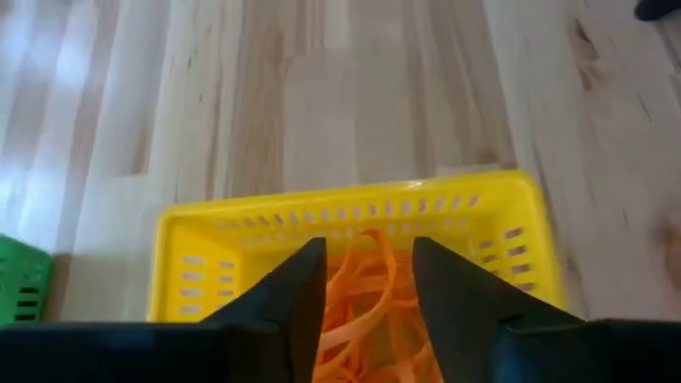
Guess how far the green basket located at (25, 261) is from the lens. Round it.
Around 7 in.
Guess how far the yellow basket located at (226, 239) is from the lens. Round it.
Around 7 in.
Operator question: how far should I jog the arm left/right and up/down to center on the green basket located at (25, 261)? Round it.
Needs 7 in to the left and 2 in down to point at the green basket located at (25, 261).
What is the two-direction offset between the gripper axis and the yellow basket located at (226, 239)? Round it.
To line the gripper up with the yellow basket located at (226, 239) in its own frame, it should move 3 in to the left and 1 in down.
